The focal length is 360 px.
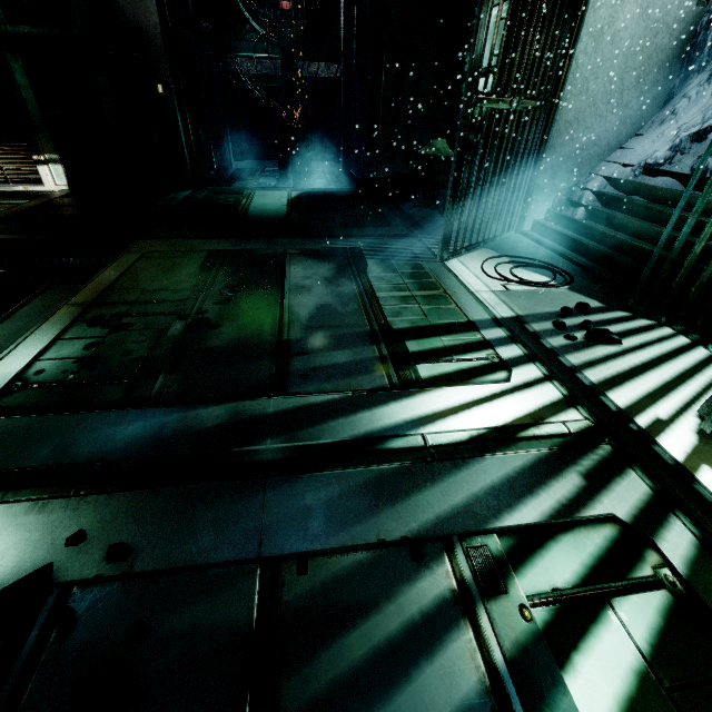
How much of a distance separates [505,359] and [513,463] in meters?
0.92

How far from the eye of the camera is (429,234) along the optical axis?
4.95 metres

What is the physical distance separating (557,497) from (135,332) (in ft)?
9.31

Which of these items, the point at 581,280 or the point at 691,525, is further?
the point at 581,280

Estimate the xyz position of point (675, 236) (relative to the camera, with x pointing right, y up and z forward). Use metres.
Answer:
(3.06, 1.14, 3.40)

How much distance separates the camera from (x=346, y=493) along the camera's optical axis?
5.15 ft

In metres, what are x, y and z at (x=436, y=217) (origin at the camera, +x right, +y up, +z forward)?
(1.30, 2.24, 5.75)

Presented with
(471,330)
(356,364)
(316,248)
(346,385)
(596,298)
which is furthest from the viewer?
(316,248)

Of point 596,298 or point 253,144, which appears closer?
point 596,298

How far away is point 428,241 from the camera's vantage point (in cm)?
465

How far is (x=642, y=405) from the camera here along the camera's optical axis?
83.1 inches

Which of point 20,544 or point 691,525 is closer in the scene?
point 20,544

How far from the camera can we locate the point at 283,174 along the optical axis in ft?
27.0

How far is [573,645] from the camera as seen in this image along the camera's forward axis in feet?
3.74

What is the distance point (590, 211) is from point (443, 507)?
14.8 feet

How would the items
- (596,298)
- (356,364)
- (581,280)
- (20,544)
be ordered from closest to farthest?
(20,544), (356,364), (596,298), (581,280)

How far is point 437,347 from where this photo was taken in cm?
256

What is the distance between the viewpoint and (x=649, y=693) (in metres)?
1.05

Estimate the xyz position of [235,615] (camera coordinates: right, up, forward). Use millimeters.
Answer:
(-397, -854, 1171)

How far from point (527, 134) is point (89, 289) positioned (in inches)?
201

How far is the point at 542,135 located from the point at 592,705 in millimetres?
5298

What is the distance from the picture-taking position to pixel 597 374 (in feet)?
7.73

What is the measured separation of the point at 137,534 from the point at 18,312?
275 cm
